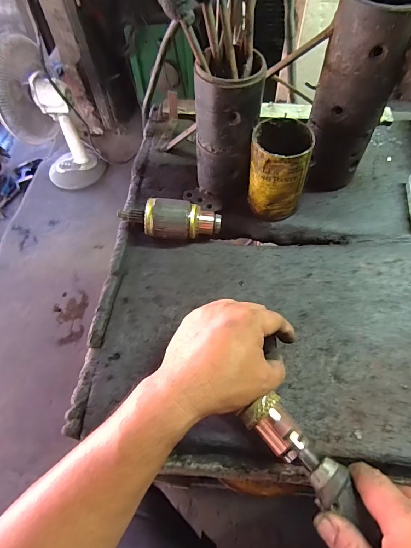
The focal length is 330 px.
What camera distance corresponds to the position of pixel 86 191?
1.787 m

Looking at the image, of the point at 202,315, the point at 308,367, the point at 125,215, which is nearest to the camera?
the point at 202,315

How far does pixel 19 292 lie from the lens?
1393 millimetres

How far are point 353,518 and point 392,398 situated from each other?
0.145 m

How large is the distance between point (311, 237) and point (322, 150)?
12.0cm

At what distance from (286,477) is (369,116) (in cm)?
44.1

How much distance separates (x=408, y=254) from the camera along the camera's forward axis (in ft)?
1.435

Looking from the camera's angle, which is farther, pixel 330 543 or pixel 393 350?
pixel 393 350

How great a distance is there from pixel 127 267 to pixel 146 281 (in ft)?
0.116

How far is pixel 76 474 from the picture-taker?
0.878 ft

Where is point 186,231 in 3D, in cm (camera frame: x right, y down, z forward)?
(-2.5, -5.6, 43.8)

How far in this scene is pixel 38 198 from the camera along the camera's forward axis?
1.717m

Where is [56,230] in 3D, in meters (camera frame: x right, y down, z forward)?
(-0.725, -0.210, 1.633)

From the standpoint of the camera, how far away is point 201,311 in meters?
0.330

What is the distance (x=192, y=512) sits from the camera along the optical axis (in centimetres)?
97.7

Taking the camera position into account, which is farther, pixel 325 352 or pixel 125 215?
pixel 125 215

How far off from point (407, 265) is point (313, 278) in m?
0.128

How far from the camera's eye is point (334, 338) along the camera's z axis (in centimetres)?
39.5

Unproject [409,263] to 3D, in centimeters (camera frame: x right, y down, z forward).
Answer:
(27.3, -1.4, 43.3)

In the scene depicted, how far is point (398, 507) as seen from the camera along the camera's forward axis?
0.722ft

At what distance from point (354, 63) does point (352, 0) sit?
0.054 meters

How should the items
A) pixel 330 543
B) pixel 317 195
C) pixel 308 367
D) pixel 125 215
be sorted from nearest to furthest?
1. pixel 330 543
2. pixel 308 367
3. pixel 125 215
4. pixel 317 195

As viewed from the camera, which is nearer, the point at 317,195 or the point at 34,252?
the point at 317,195
